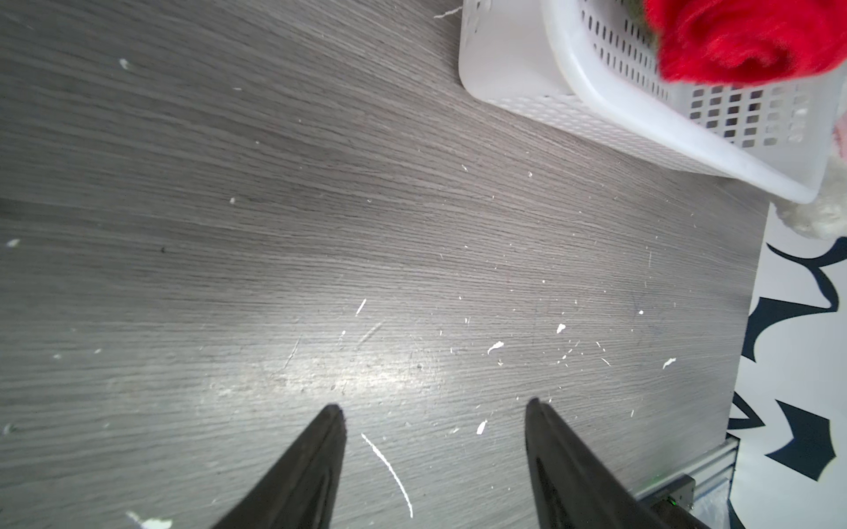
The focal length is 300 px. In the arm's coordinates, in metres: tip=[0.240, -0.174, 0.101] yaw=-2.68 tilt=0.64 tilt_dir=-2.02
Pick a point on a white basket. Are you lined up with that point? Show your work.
White basket: at (774, 122)
Going straight down, the gripper lands at: (351, 336)
Gap right in the picture ≈ 0.392 m
Gap up in the picture ≈ 0.152 m
Picture right, in the arm's axes = (cos(yaw), sin(yaw)) = (cos(-2.68), sin(-2.68)) = (-0.895, -0.445)
Picture up, in the arm's axes = (-sin(yaw), cos(yaw)) = (0.445, -0.895)
Move = gap right × picture right + gap up × picture up = 0.392 × (-0.895, -0.445) + 0.152 × (0.445, -0.895) = (-0.283, -0.310) m
New position = tip + move = (0.240, -0.174) + (-0.283, -0.310) = (-0.043, -0.484) m
Length of the move = √((-0.283)² + (-0.310)²) = 0.420 m
Lined up (within 0.02 m)? 0.420 ≥ 0.02, so no
